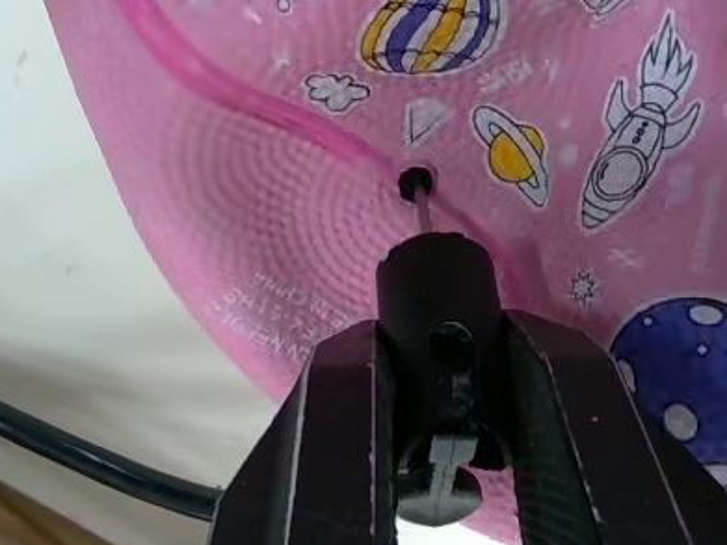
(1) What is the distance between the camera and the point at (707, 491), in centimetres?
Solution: 6.5 centimetres
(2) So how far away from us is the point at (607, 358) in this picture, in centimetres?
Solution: 8.3 centimetres
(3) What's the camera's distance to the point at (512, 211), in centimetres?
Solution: 11.1 centimetres
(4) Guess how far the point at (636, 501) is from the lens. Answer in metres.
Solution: 0.063 metres
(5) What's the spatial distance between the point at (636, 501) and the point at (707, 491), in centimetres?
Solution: 0.8 centimetres
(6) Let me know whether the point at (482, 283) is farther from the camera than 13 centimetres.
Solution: nope
